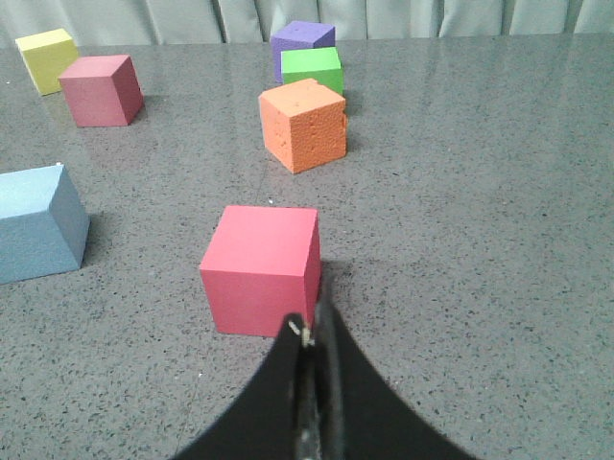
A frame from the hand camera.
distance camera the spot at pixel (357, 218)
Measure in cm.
It's about 39.1 cm away.
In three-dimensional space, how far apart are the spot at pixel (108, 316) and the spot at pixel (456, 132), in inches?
Best guess: 14.4 in.
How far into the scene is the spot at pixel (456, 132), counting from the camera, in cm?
Roughly 48.7 cm.
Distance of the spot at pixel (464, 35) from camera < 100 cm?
Yes
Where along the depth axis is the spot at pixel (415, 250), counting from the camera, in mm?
358 mm from the camera.
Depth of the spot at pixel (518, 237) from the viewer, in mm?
362 mm from the camera.
